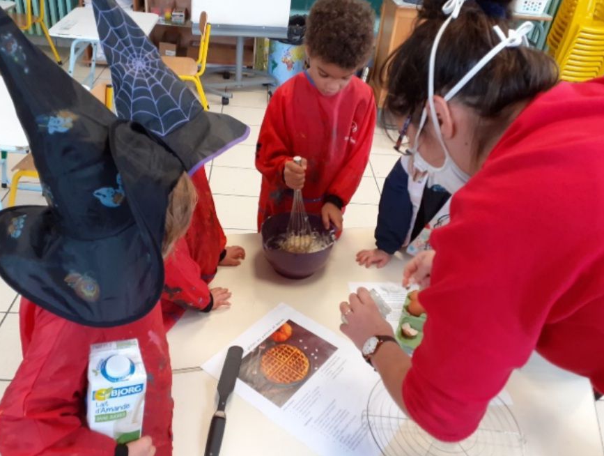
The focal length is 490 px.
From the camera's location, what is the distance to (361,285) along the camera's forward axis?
1183 mm

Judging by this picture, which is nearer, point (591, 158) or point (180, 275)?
point (591, 158)

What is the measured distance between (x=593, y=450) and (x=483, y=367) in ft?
1.54

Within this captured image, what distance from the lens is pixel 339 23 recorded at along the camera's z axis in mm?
1310

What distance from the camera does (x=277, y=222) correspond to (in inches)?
50.9

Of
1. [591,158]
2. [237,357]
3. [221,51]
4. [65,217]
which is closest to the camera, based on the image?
[591,158]

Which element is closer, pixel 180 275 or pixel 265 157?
pixel 180 275

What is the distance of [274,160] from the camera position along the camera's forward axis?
4.86 feet

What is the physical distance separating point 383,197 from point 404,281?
283 millimetres

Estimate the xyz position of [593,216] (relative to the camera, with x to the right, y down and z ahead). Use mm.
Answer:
(306, -12, 515)

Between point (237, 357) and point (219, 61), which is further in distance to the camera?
point (219, 61)

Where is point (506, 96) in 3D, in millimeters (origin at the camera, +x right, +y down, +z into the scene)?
(301, -193, 717)

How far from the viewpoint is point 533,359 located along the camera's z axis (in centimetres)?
105

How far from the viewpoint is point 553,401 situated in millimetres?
962

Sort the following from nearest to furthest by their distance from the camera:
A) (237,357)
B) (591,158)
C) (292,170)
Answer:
(591,158) < (237,357) < (292,170)

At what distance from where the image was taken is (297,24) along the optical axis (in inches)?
152

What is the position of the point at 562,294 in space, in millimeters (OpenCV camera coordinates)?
(297, 76, 560)

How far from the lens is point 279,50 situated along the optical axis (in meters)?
3.80

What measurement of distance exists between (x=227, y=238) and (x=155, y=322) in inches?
16.8

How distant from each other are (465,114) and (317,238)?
607 millimetres

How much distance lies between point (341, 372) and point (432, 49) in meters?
0.60

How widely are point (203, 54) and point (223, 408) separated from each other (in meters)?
2.89

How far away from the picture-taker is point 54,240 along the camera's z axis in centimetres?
69
